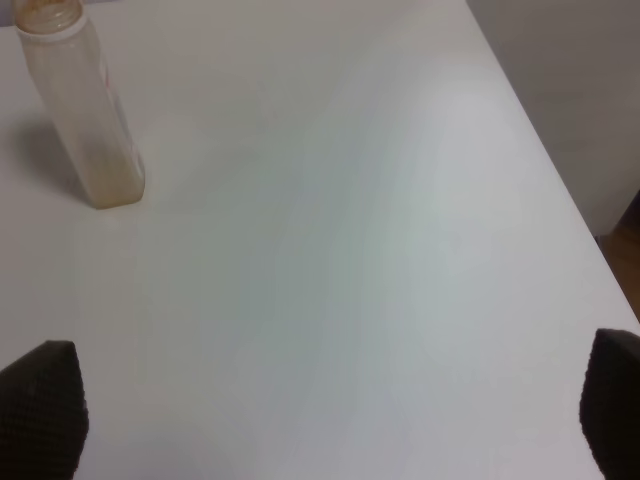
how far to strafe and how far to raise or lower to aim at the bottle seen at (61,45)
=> Left: 146 millimeters, up: 41 millimeters.
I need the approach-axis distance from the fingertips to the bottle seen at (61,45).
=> ~279 millimeters.
